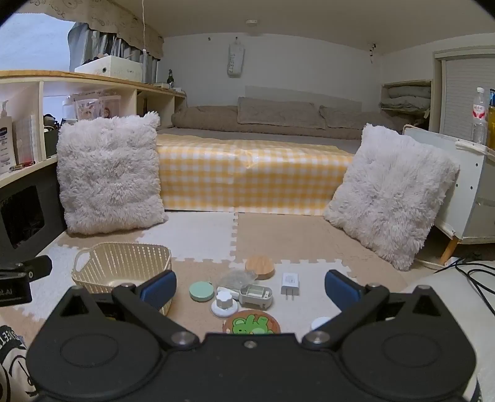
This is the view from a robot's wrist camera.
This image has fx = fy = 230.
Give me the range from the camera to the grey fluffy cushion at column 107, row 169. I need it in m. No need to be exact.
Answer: About 0.58 metres.
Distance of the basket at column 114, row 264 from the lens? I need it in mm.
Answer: 441 millimetres, roughly.
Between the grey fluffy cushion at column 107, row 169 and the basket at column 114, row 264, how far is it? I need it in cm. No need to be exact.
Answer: roughly 30 centimetres
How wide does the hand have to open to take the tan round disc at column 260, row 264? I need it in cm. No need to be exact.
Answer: Somewhere near 7 centimetres.
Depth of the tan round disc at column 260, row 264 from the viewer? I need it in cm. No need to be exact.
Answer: It's about 52 centimetres away.
